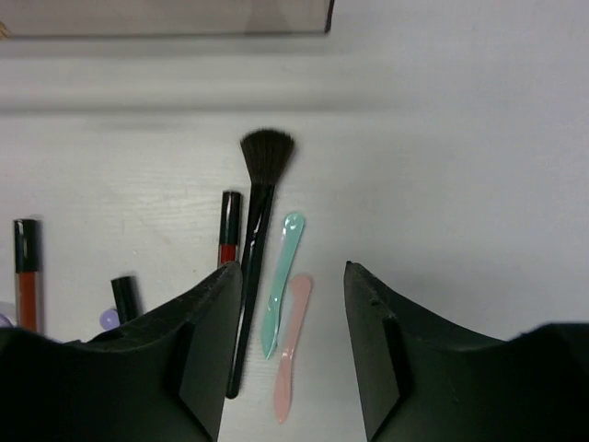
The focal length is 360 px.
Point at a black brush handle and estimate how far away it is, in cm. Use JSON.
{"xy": [262, 193], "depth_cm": 24.5}
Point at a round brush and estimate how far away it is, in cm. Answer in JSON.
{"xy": [267, 147], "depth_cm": 24.8}
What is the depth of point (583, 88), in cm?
25.1
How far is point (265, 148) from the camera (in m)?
0.248
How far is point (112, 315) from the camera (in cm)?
24.9
